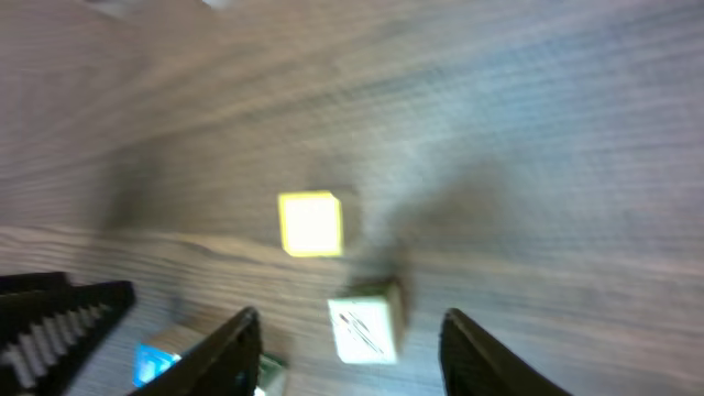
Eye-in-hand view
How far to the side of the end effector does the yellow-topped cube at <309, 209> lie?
2.0 cm to the left

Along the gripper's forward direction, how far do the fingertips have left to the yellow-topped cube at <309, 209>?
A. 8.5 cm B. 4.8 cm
A

